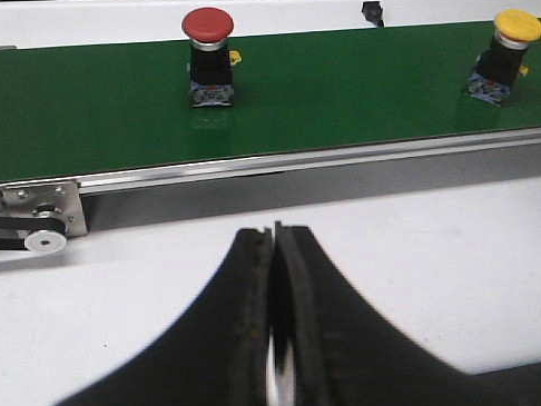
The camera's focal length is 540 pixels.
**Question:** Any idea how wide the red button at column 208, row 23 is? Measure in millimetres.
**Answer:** ~38 millimetres

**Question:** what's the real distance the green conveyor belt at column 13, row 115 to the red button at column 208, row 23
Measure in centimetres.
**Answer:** ~16.6 centimetres

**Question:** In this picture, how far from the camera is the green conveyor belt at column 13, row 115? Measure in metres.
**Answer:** ~0.421 metres

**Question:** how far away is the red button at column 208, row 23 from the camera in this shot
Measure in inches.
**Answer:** ~15.9 inches

